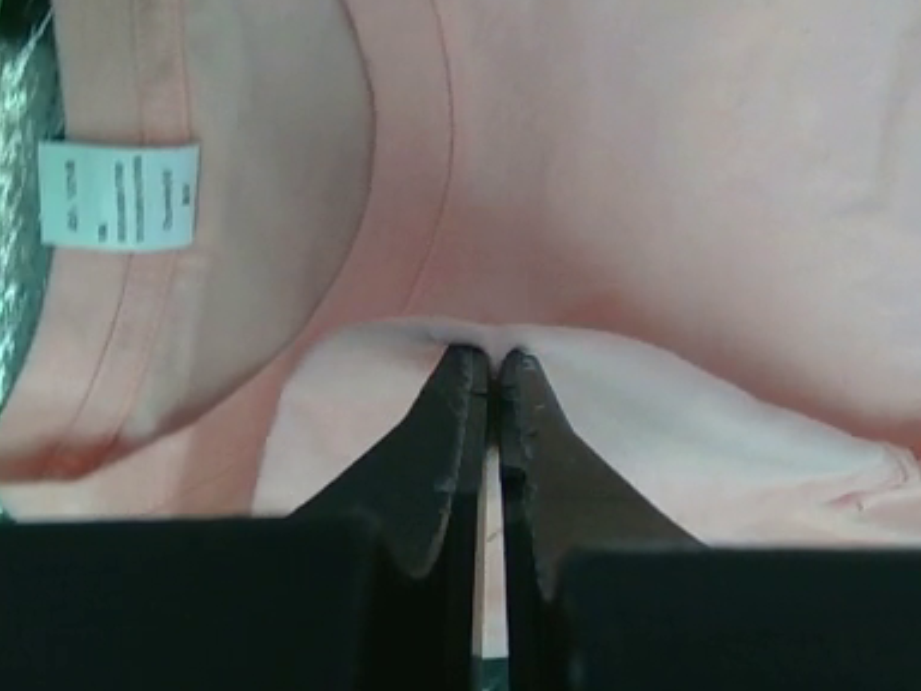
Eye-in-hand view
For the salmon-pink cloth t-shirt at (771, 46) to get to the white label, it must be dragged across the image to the left.
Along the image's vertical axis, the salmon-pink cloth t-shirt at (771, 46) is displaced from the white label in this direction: up.
